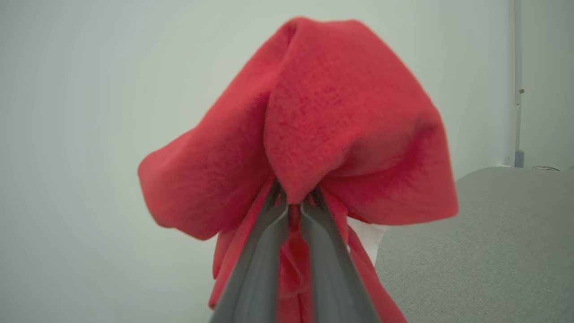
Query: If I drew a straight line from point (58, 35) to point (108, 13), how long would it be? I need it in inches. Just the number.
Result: 3.0
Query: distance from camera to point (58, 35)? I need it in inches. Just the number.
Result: 11.9
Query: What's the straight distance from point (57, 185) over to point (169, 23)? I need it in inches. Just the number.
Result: 12.6
